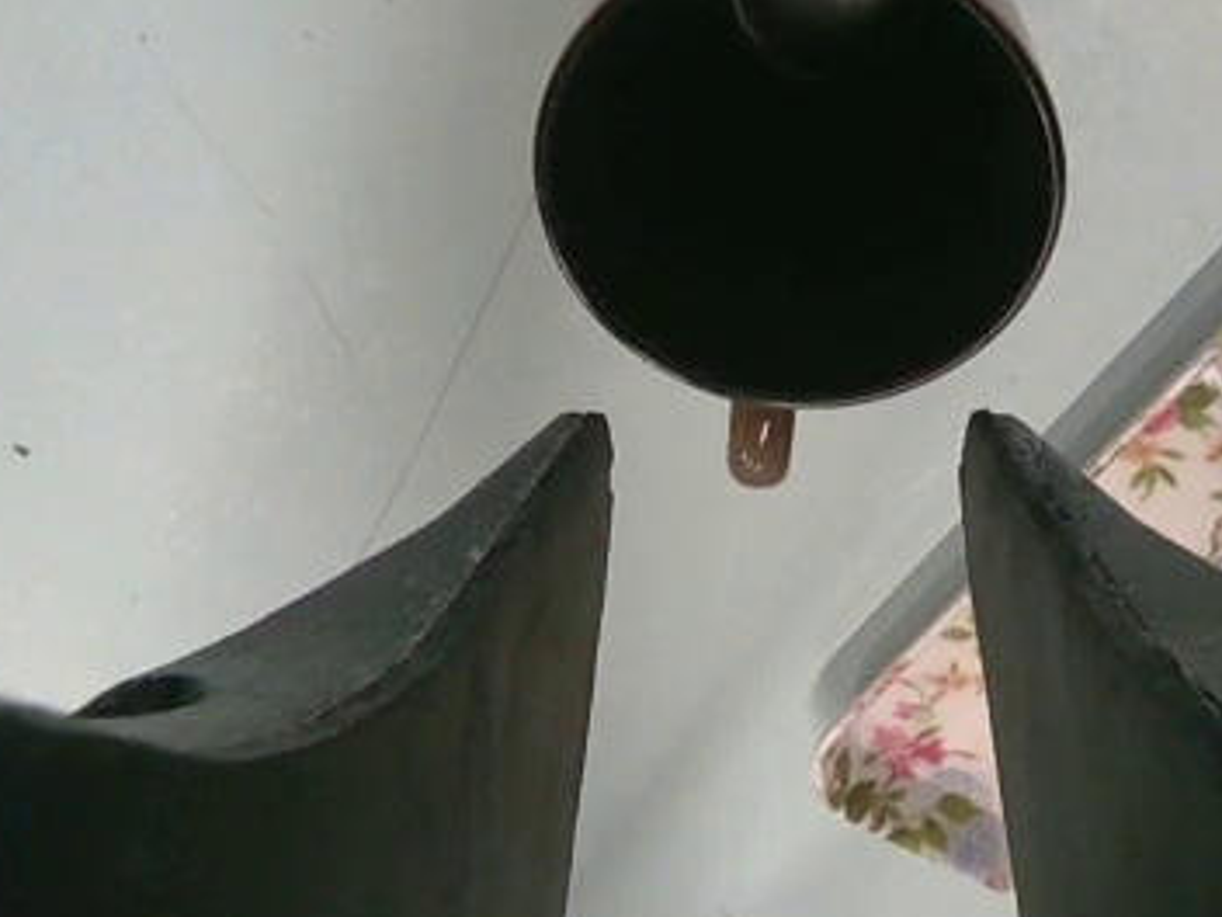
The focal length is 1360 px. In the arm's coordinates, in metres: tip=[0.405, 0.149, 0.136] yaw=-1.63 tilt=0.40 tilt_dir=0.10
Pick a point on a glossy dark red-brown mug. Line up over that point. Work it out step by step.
Glossy dark red-brown mug: pixel (800, 161)
Where the gripper would land: (833, 83)
Error right in the image: about -0.005 m
Error up in the image: about -0.007 m
Image right, in the arm's axes = (cos(yaw), sin(yaw)) = (cos(-1.63), sin(-1.63)) = (-0.059, -0.998)
Image up, in the arm's axes = (-sin(yaw), cos(yaw)) = (0.998, -0.059)
Move = error right * image right + error up * image up = -0.005 * (-0.059, -0.998) + (-0.007) * (0.998, -0.059) = (-0.007, 0.005) m
New position = tip + move = (0.405, 0.149) + (-0.007, 0.005) = (0.398, 0.154) m
Distance to move = sqrt((-0.007)^2 + 0.005^2) = 0.009 m
Lined up before moving (within 0.02 m)? 0.009 < 0.02, so yes
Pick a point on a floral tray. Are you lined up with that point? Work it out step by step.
Floral tray: pixel (907, 762)
Where the gripper would land: (833, 83)
Error right in the image: about 0.018 m
Error up in the image: about -0.187 m
Image right, in the arm's axes = (cos(yaw), sin(yaw)) = (cos(-1.63), sin(-1.63)) = (-0.059, -0.998)
Image up, in the arm's axes = (-sin(yaw), cos(yaw)) = (0.998, -0.059)
Move = error right * image right + error up * image up = 0.018 * (-0.059, -0.998) + (-0.187) * (0.998, -0.059) = (-0.188, -0.007) m
New position = tip + move = (0.405, 0.149) + (-0.188, -0.007) = (0.217, 0.142) m
Distance to move = sqrt((-0.188)^2 + (-0.007)^2) = 0.188 m
Lined up (within 0.02 m)? 0.188 >= 0.02, so no
